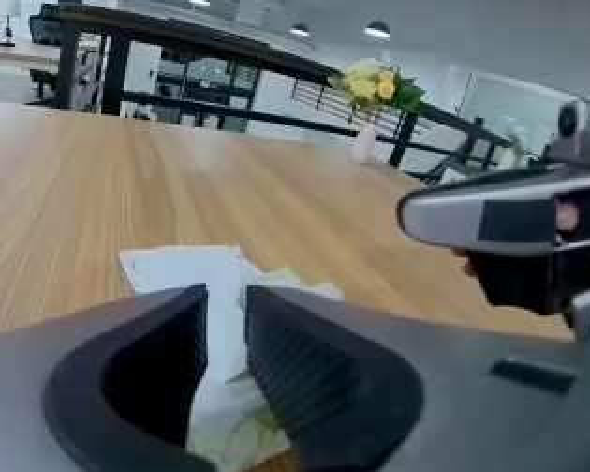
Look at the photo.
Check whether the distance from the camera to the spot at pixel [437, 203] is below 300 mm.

Yes

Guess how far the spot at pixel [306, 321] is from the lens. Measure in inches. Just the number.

3.4

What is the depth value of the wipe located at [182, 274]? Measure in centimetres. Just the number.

18.3

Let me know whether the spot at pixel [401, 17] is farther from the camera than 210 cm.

Yes

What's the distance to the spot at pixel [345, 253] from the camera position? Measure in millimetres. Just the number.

386

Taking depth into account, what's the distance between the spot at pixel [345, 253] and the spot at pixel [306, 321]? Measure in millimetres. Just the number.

307

